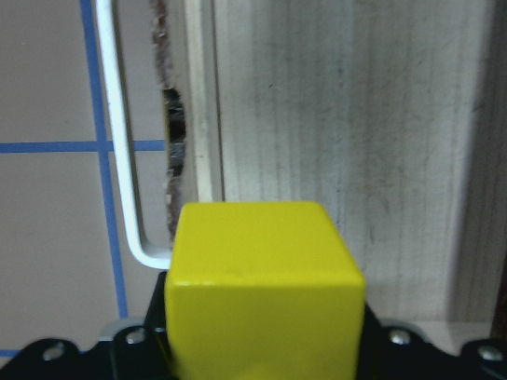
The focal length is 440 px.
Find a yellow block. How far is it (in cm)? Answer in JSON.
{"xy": [266, 286], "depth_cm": 10.8}
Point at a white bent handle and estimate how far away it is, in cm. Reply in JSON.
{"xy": [147, 256], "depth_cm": 26.7}
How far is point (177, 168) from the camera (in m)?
0.218
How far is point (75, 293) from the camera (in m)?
0.472
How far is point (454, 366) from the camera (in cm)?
10.0
